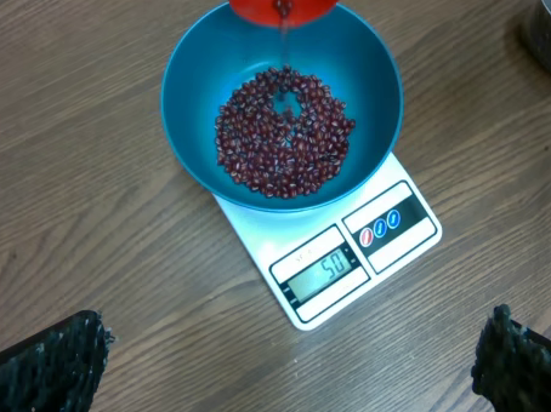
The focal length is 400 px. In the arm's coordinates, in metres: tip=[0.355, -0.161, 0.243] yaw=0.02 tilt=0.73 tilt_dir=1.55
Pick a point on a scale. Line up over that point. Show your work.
Scale: pixel (328, 250)
Where the gripper would land: (284, 314)
Offset right in the image ~ 0.035 m
Offset up in the image ~ 0.052 m
Image right, in the arm's axes = (cos(yaw), sin(yaw)) = (cos(0.02), sin(0.02)) = (1.000, 0.020)
Image up, in the arm's axes = (-sin(yaw), cos(yaw)) = (-0.020, 1.000)
Move = offset right * image right + offset up * image up = 0.035 * (1.000, 0.020) + 0.052 * (-0.020, 1.000) = (0.034, 0.053) m
Goal = tip + move = (0.355, -0.161) + (0.034, 0.053) = (0.389, -0.108) m
Distance to move = sqrt(0.034**2 + 0.053**2) = 0.063 m
Lined up already (within 0.02 m)? 0.063 >= 0.02, so no
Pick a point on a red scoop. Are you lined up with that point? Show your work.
Red scoop: pixel (312, 0)
Where the gripper would land: (284, 314)
Offset right in the image ~ 0.012 m
Offset up in the image ~ 0.181 m
Image right, in the arm's axes = (cos(yaw), sin(yaw)) = (cos(0.02), sin(0.02)) = (1.000, 0.020)
Image up, in the arm's axes = (-sin(yaw), cos(yaw)) = (-0.020, 1.000)
Move = offset right * image right + offset up * image up = 0.012 * (1.000, 0.020) + 0.181 * (-0.020, 1.000) = (0.008, 0.181) m
Goal = tip + move = (0.355, -0.161) + (0.008, 0.181) = (0.363, 0.020) m
Distance to move = sqrt(0.008**2 + 0.181**2) = 0.181 m
Lined up (within 0.02 m)? 0.181 >= 0.02, so no
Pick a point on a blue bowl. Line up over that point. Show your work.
Blue bowl: pixel (228, 49)
Where the gripper would land: (284, 314)
Offset right in the image ~ -0.050 m
Offset up in the image ~ 0.205 m
Image right, in the arm's axes = (cos(yaw), sin(yaw)) = (cos(0.02), sin(0.02)) = (1.000, 0.020)
Image up, in the arm's axes = (-sin(yaw), cos(yaw)) = (-0.020, 1.000)
Move = offset right * image right + offset up * image up = -0.050 * (1.000, 0.020) + 0.205 * (-0.020, 1.000) = (-0.054, 0.204) m
Goal = tip + move = (0.355, -0.161) + (-0.054, 0.204) = (0.301, 0.043) m
Distance to move = sqrt((-0.054)**2 + 0.204**2) = 0.211 m
Lined up already (within 0.02 m)? 0.211 >= 0.02, so no
